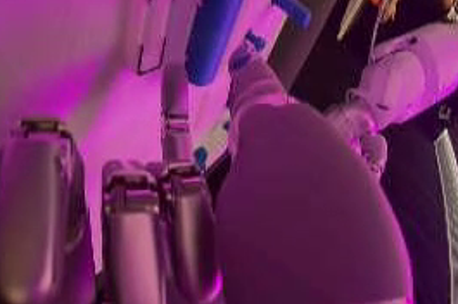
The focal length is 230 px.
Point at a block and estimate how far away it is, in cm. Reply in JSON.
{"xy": [211, 26], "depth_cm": 13.8}
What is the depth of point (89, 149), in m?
0.15
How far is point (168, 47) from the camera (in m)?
0.14
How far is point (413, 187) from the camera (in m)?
1.61
